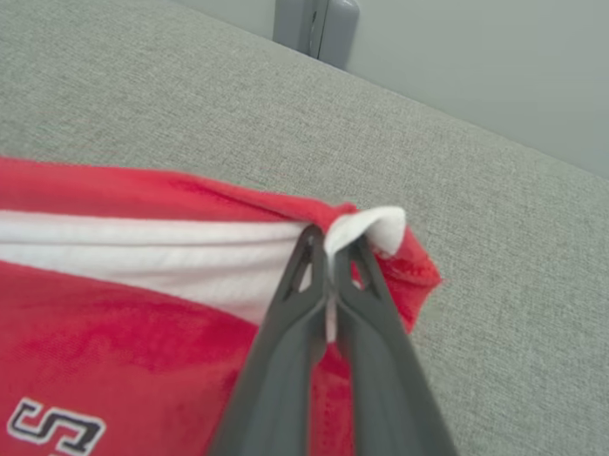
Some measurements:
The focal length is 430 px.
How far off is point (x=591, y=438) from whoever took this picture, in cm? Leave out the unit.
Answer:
18.0
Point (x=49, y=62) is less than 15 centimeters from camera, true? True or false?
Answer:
False.
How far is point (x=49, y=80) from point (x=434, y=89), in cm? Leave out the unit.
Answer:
47.4
